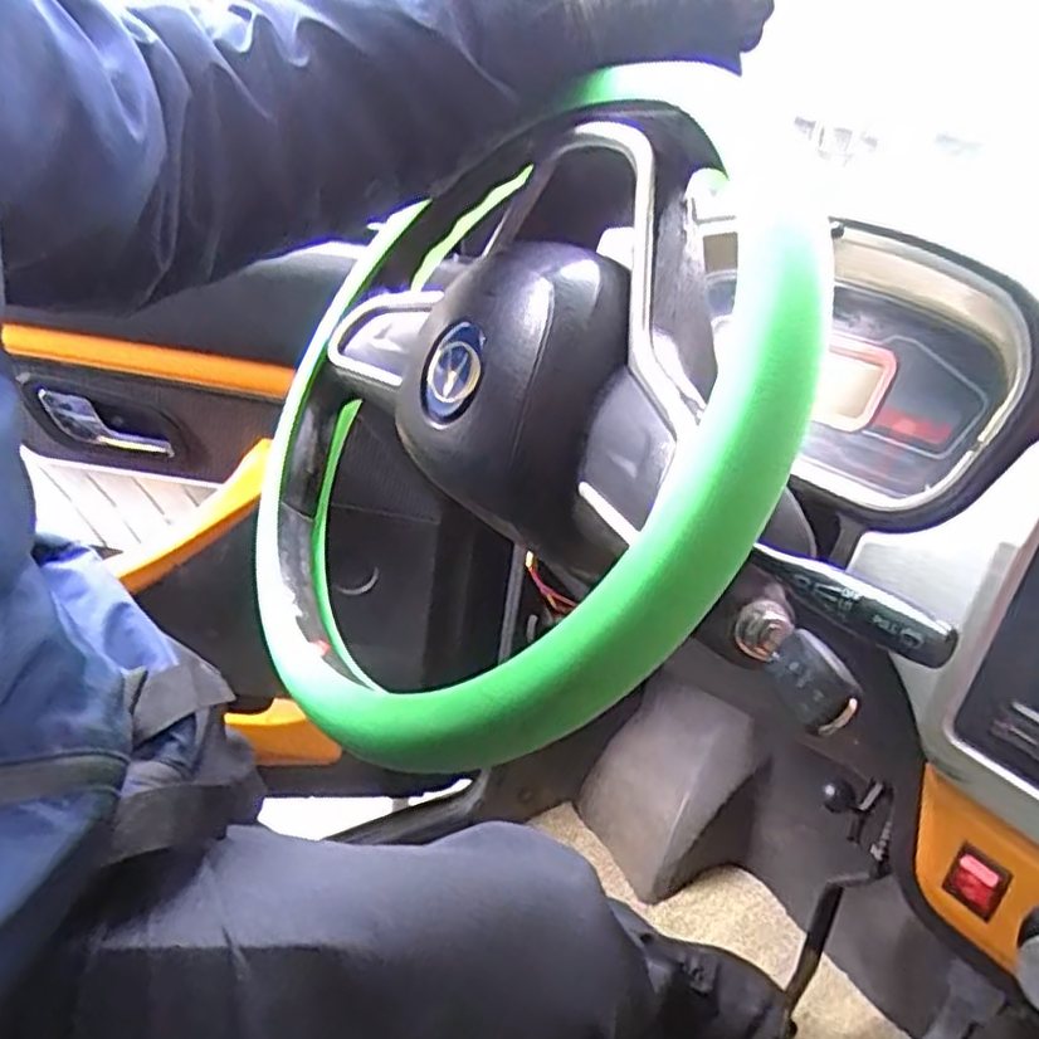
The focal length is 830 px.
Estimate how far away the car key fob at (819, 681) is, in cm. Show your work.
Opposite edges: (779, 646), (848, 721)
Real span ~ 5.1 cm
Span in the image = sqrt((848 - 779)**2 + (721 - 646)**2) = 102 px
Distance = focal length * real span / span in the image = 830 * 5.1 / 102 = 41.5 cm
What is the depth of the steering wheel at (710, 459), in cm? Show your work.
Opposite edges: (806, 193), (296, 703)
Real span ~ 38.0 cm
Span in the image = sqrt((806 - 296)**2 + (703 - 193)**2) = 721 px
Distance = focal length * real span / span in the image = 830 * 38.0 / 721 = 43.7 cm
